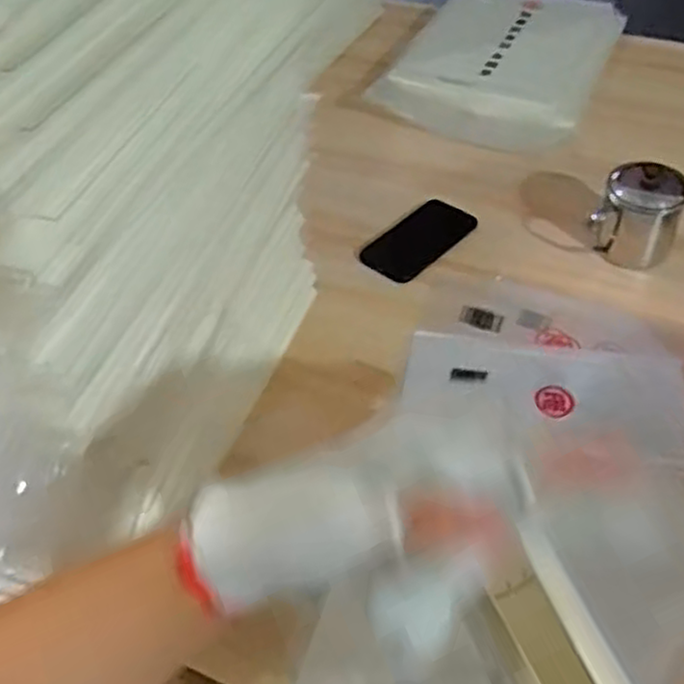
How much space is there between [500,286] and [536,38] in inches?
21.51

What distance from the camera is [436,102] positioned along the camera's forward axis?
3.523 ft

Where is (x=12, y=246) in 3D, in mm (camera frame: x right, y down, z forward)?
(-134, -39, 307)

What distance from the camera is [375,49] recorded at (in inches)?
51.18

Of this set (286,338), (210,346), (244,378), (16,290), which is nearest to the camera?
(16,290)

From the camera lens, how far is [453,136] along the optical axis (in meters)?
1.038

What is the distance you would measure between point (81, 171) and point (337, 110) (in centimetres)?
81.3

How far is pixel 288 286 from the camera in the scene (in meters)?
0.776

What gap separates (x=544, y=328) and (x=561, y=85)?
1.544ft

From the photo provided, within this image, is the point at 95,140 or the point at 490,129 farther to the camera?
the point at 490,129

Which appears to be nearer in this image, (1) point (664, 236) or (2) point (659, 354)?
(2) point (659, 354)

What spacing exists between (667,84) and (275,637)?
0.968 metres

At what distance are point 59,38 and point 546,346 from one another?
0.615 m

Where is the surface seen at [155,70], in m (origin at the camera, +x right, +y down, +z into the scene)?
(-0.091, -0.133, 0.364)

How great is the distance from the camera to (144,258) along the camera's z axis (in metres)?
0.428

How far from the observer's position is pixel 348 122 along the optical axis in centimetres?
106.7

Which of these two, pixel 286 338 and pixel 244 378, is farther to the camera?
pixel 286 338

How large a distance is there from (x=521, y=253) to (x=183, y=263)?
1.691 ft

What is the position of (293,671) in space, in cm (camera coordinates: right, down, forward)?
(-3.7, 25.4, 58.4)

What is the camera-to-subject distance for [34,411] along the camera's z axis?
0.363 meters

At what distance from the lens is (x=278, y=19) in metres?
0.494

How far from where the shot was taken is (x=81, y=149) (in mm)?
326

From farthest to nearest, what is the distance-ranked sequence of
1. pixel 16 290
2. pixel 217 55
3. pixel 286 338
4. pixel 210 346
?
1. pixel 286 338
2. pixel 210 346
3. pixel 217 55
4. pixel 16 290
